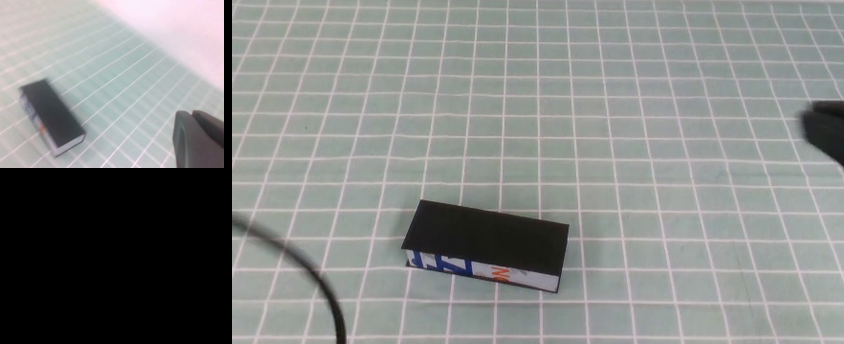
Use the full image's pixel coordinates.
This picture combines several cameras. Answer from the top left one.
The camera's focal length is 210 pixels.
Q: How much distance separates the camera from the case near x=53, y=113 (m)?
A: 0.437
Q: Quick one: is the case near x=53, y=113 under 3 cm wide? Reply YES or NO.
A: NO
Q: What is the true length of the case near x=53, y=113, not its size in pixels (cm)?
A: 17.0
